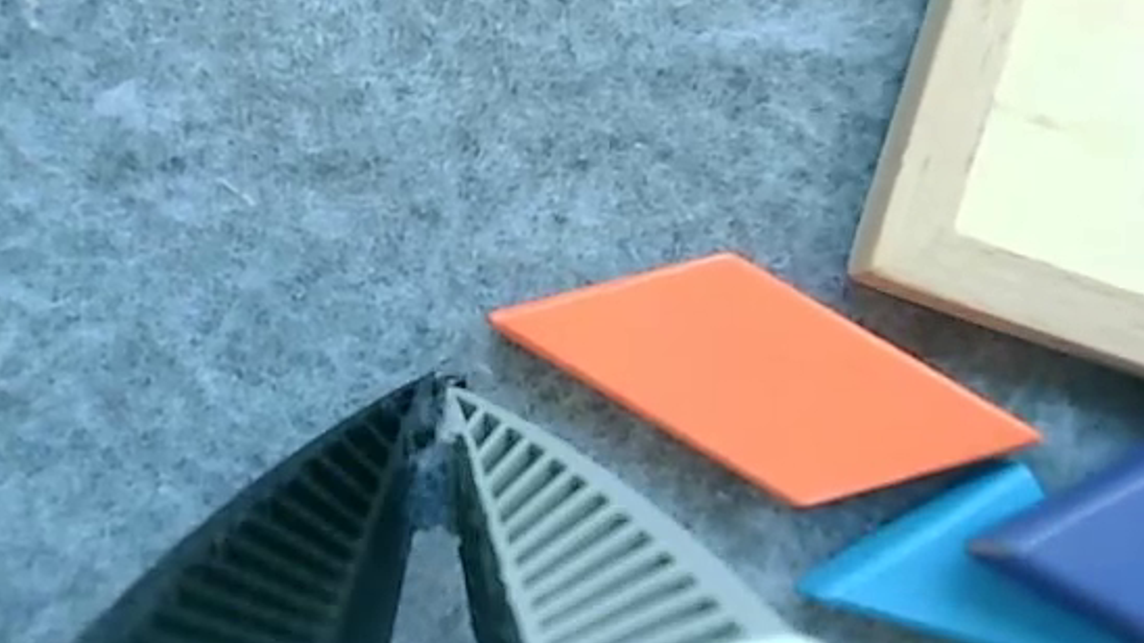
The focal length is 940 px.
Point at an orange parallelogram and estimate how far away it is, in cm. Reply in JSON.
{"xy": [750, 370], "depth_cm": 12.4}
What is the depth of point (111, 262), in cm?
13.2
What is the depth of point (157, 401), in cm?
13.1
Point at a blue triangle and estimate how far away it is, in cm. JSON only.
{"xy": [913, 577], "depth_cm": 12.2}
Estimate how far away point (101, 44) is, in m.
0.14
